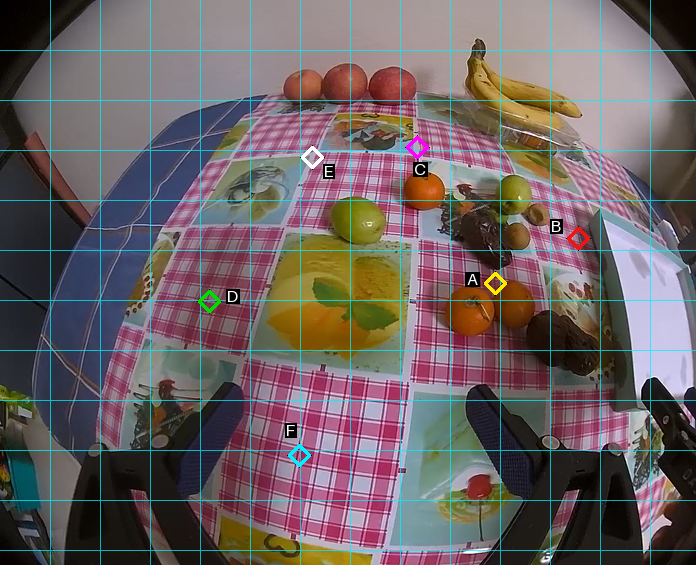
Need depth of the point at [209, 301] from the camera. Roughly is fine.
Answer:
Approx. 208 millimetres
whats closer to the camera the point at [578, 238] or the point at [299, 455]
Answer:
The point at [299, 455]
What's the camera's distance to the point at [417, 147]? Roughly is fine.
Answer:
Approx. 274 millimetres
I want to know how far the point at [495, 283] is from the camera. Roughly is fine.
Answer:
Approx. 201 millimetres
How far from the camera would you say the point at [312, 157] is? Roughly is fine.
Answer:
Approx. 278 millimetres
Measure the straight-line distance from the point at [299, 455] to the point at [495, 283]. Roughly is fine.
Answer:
Approx. 200 millimetres
